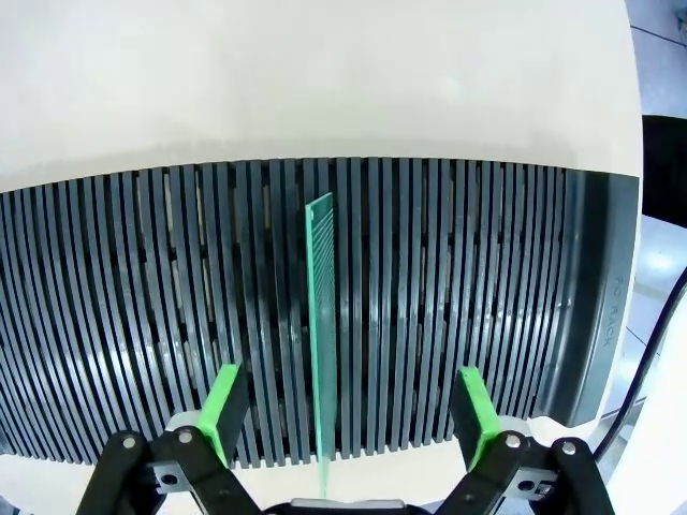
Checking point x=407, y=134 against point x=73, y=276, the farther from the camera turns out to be point x=407, y=134.
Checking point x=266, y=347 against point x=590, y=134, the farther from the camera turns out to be point x=590, y=134.
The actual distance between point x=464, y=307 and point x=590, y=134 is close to 0.162 metres.
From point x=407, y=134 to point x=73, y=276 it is 0.196 metres.
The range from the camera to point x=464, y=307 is 0.210 metres.
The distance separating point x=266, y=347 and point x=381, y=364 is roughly 0.064 metres.
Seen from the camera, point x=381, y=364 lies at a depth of 0.208 metres.
